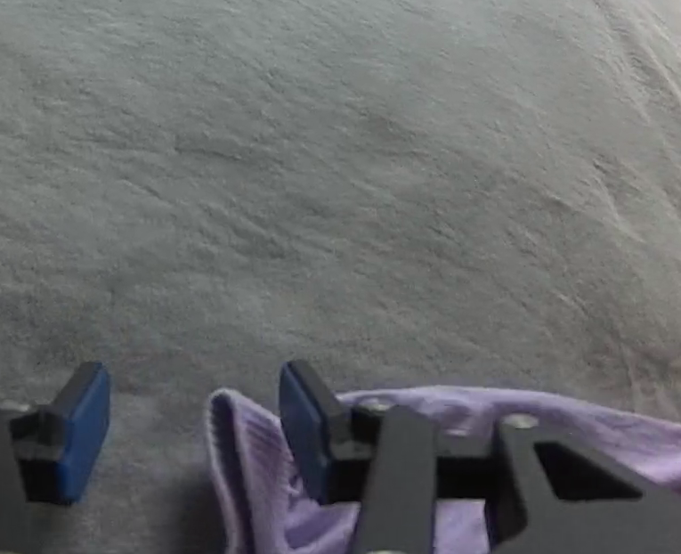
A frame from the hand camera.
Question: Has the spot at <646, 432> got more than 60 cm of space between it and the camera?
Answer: No.

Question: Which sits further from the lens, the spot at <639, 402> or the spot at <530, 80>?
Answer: The spot at <530, 80>.

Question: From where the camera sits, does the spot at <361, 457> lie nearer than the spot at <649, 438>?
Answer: Yes.

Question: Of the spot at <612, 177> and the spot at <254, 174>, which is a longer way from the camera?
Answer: The spot at <612, 177>.

